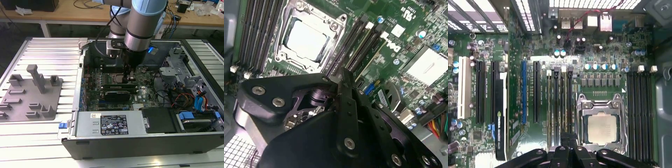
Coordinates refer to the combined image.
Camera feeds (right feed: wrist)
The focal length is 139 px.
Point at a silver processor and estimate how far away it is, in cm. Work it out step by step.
Position in the image: (600, 128)
Opposite edges: (602, 112), (602, 145)
Size in the image = 145 - 112 = 33 px
True size ≈ 4.8 cm
Distance = focal length × true size / size in the image = 139 × 4.8 / 33 = 20.2 cm
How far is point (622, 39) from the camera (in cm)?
22.0
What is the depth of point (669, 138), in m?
0.20
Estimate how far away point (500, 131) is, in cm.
13.6
